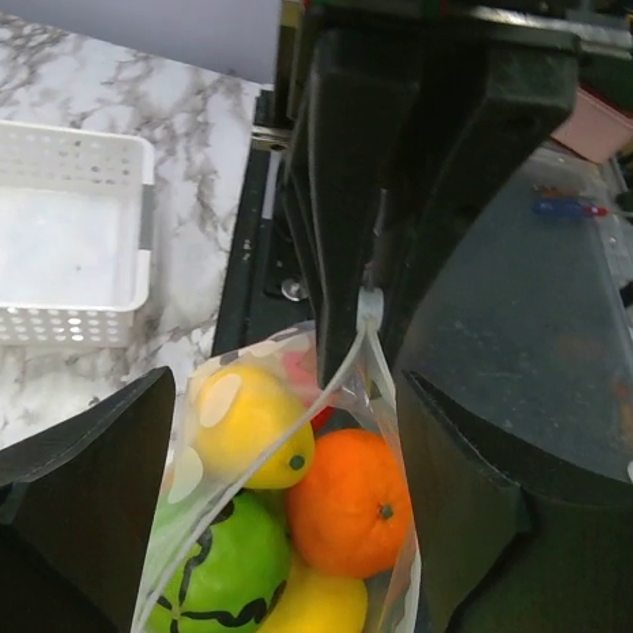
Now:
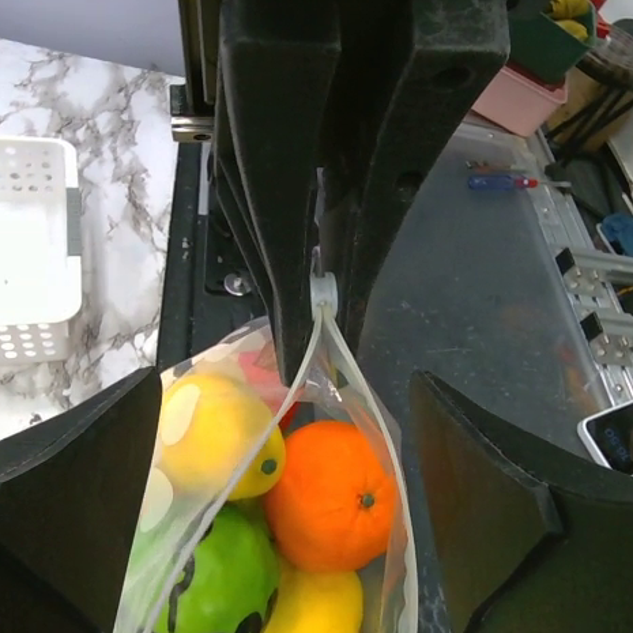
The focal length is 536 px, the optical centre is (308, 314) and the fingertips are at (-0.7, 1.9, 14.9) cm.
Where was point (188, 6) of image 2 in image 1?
[286, 32]
